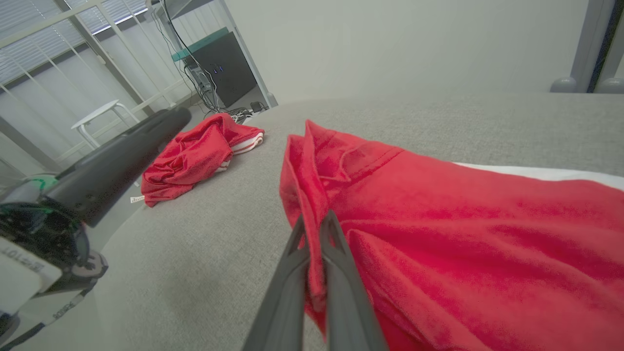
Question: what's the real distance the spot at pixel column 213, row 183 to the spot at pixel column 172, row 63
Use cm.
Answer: They're about 290.0 cm apart.

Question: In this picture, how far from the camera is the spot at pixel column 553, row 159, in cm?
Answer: Roughly 17.4 cm.

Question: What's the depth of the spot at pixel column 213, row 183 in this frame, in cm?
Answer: I'd say 35.4 cm.

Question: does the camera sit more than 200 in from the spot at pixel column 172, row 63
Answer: Nope

